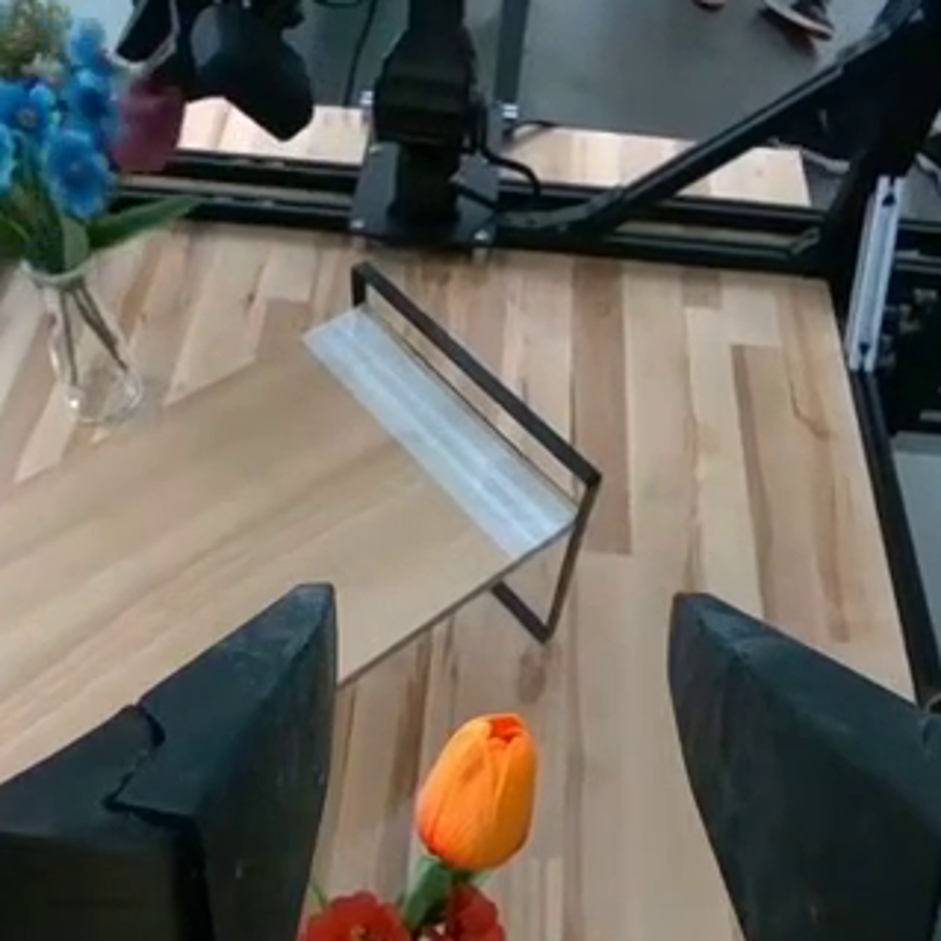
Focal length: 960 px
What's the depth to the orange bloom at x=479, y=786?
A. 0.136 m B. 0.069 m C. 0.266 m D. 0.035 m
C
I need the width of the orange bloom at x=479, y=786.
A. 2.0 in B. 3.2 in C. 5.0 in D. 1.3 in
D
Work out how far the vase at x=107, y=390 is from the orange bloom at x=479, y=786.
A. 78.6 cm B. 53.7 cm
B
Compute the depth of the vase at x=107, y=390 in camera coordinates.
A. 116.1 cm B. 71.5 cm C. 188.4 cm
B
